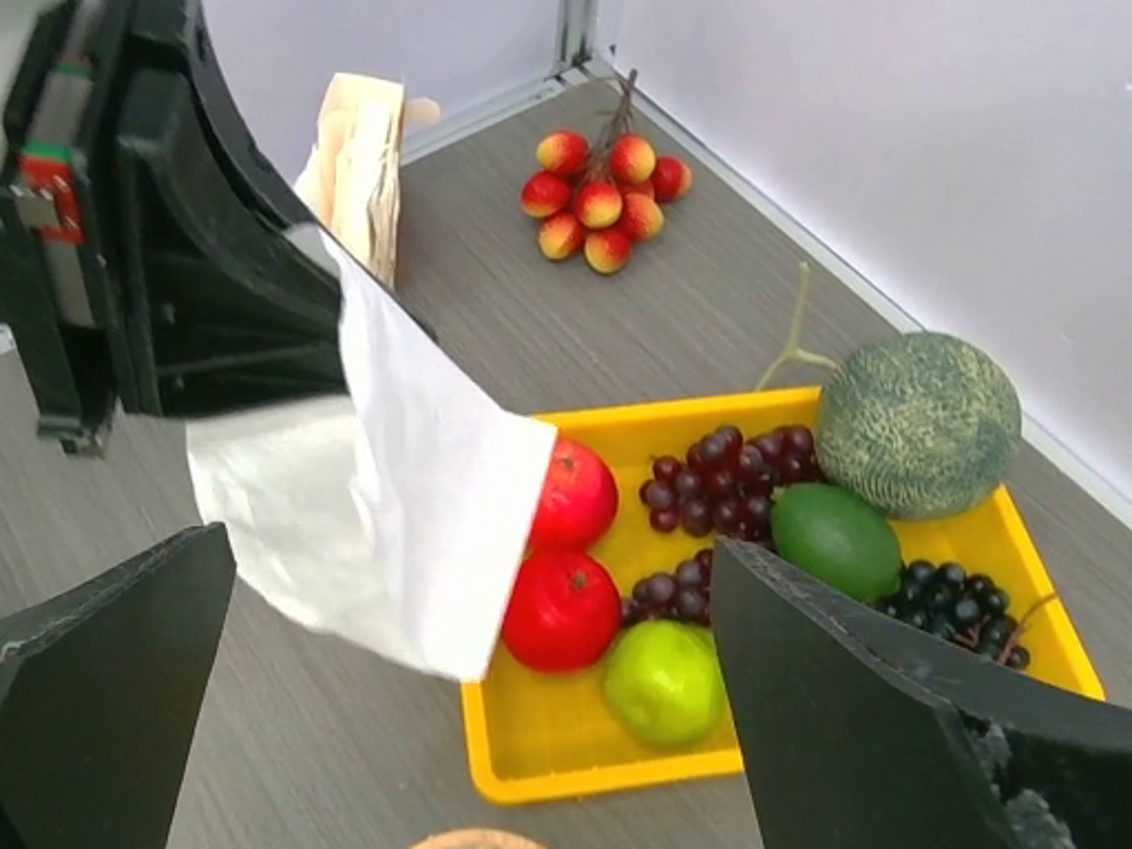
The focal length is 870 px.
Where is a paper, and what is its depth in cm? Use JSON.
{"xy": [376, 509], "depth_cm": 19.9}
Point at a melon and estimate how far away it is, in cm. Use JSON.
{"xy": [916, 410], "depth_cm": 50.3}
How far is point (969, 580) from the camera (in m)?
0.56
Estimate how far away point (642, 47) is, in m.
0.85
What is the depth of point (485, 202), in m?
0.79
